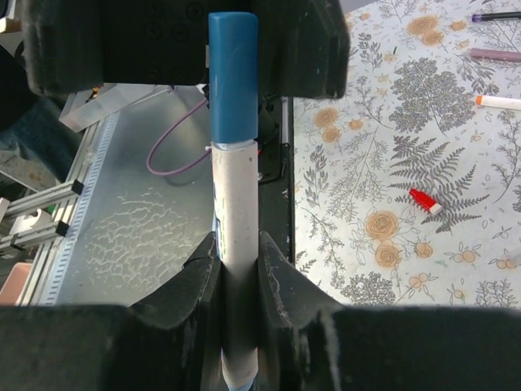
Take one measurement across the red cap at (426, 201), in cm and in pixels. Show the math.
Real size ≈ 4.0 cm
Edge pixels: (410, 189), (438, 211)
Size in the image = √((438 − 410)² + (211 − 189)²) = 36 px
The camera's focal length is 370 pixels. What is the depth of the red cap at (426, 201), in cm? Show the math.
Distance = focal length × real size ÷ size in the image = 370 × 4.0 ÷ 36 = 41.1 cm
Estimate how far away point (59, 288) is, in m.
0.690
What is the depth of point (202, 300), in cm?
7.9
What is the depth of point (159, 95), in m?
0.893
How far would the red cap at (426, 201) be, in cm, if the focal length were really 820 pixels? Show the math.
Distance = focal length × real size ÷ size in the image = 820 × 4.0 ÷ 36 = 91.1 cm
